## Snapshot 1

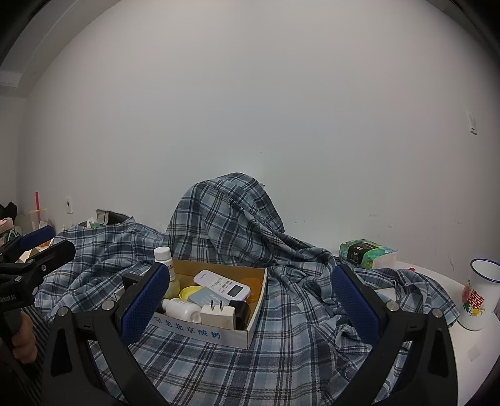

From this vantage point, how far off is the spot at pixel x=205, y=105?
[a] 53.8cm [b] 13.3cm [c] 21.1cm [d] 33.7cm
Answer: [a] 53.8cm
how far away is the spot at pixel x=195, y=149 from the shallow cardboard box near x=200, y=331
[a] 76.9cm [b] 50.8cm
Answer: [b] 50.8cm
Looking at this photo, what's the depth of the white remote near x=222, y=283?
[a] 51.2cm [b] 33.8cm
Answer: [b] 33.8cm
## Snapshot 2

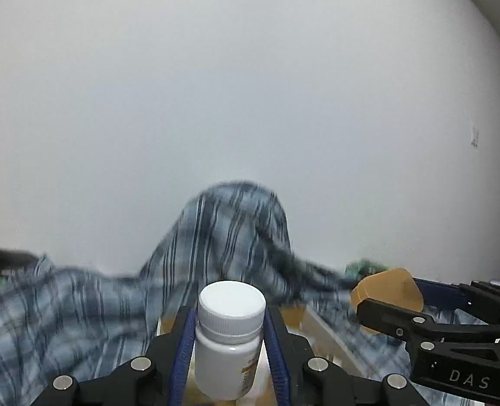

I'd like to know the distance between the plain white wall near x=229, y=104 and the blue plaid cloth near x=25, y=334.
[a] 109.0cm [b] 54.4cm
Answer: [b] 54.4cm
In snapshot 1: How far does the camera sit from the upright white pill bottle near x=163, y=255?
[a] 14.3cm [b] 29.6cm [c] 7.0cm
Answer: [b] 29.6cm
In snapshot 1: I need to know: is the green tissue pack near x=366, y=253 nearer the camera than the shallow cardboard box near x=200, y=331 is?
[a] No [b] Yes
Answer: [a] No
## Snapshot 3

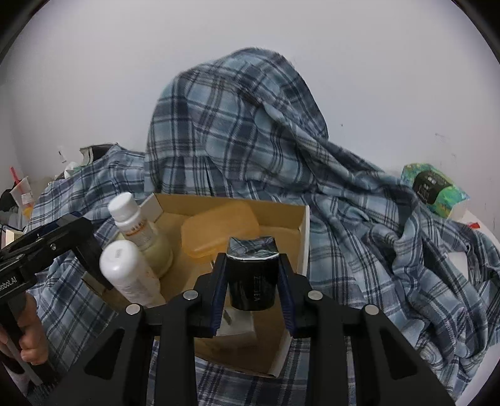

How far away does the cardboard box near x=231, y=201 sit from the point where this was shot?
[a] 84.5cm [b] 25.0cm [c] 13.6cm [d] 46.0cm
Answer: [b] 25.0cm
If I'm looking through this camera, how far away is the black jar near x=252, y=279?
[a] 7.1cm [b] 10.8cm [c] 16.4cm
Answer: [b] 10.8cm
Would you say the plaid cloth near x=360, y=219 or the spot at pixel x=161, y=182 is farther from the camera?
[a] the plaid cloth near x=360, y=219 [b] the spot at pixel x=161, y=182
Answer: [b] the spot at pixel x=161, y=182
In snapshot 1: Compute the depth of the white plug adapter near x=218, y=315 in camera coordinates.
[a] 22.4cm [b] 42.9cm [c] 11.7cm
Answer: [a] 22.4cm
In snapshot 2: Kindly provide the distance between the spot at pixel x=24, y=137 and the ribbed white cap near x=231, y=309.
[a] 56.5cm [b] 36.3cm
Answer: [a] 56.5cm
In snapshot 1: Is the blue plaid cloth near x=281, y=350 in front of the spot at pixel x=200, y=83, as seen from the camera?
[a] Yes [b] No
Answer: [a] Yes
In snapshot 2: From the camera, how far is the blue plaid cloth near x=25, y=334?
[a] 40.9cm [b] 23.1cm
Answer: [b] 23.1cm
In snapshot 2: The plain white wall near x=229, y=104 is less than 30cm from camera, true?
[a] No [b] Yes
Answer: [a] No
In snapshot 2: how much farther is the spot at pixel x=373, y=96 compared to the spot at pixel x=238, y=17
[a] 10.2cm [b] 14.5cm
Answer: [b] 14.5cm
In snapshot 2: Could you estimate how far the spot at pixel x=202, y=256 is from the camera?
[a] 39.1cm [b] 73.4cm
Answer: [a] 39.1cm
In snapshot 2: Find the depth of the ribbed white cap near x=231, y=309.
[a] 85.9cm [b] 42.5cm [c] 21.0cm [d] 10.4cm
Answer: [d] 10.4cm
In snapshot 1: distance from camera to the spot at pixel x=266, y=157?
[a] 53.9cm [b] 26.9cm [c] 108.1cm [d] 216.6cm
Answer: [a] 53.9cm
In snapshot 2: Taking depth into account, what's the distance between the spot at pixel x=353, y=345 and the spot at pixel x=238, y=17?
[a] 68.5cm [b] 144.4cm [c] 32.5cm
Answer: [a] 68.5cm
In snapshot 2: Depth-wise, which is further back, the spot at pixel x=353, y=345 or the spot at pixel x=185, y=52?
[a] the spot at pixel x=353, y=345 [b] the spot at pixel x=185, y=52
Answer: [b] the spot at pixel x=185, y=52
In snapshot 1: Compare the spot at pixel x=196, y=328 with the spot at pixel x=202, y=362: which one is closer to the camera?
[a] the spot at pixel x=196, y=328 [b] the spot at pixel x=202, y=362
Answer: [b] the spot at pixel x=202, y=362
